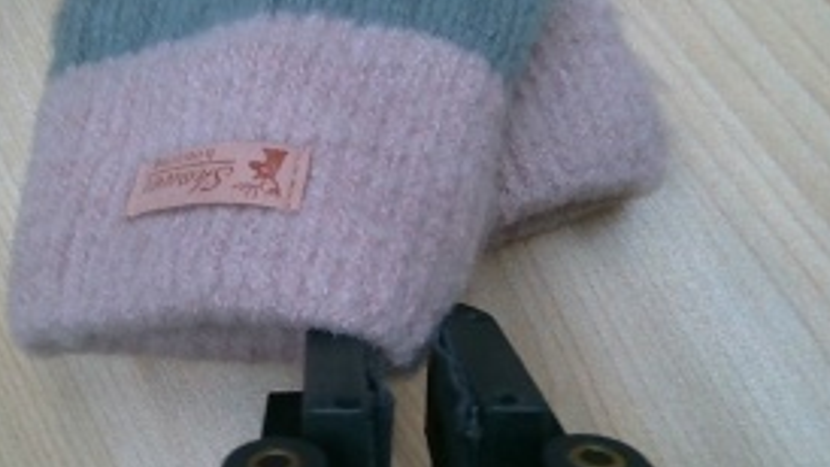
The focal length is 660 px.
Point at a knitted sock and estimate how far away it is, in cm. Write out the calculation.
Pixel: (283, 50)
Edge pixels: (39, 140), (499, 155)
Size in pixels = sqrt((499 - 39)^2 + (155 - 140)^2) = 460 px
Physical size: about 8.2 cm
Distance from the camera = focal length * physical size / size in pixels = 660 * 8.2 / 460 = 11.8 cm
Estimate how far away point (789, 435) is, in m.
0.123
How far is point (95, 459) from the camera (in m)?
0.136
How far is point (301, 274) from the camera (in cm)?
9.9
